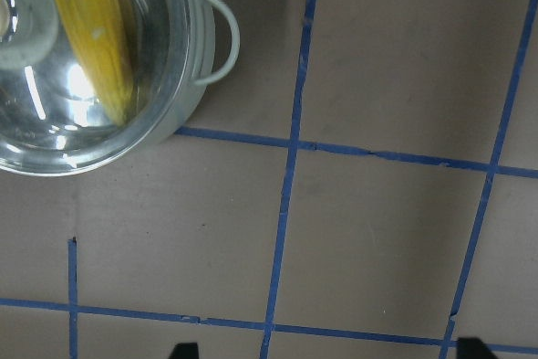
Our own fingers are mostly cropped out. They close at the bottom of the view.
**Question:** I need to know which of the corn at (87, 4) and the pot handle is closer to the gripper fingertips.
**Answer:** The pot handle.

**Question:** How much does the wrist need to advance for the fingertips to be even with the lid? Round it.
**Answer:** Roughly 0.22 meters.

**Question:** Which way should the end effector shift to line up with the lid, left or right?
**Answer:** Left.

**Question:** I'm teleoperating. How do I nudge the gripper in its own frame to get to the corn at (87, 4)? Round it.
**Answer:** Left: 0.18 meters / up: 0.20 meters / forward: 0.21 meters.

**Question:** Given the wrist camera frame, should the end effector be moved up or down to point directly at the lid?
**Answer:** Up.

